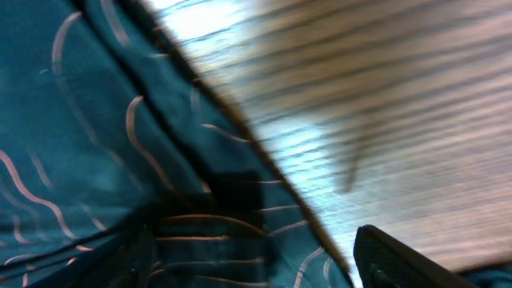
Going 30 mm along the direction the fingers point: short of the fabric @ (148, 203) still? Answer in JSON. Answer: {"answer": false}
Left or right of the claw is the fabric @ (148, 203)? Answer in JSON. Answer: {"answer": "left"}
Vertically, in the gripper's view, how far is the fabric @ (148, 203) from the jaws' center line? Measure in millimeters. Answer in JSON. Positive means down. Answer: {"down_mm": -4}
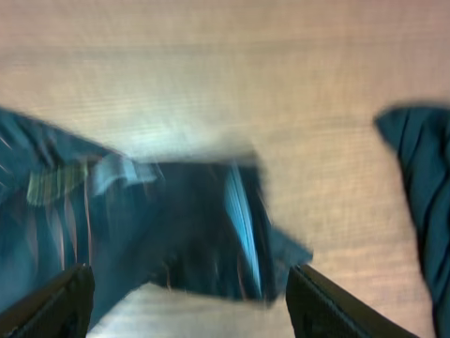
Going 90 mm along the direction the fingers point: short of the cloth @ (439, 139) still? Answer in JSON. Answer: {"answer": true}
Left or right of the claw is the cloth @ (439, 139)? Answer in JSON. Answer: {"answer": "right"}
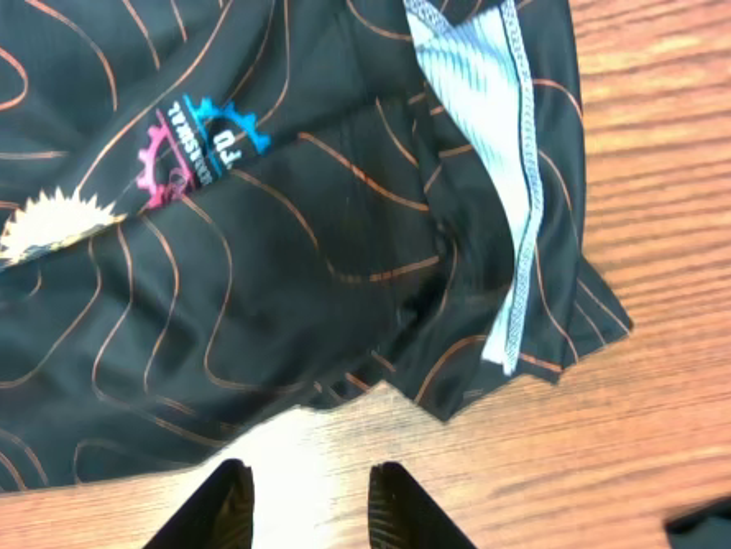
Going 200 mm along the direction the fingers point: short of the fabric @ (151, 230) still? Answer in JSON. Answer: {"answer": false}
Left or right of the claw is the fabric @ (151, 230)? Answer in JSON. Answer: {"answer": "left"}
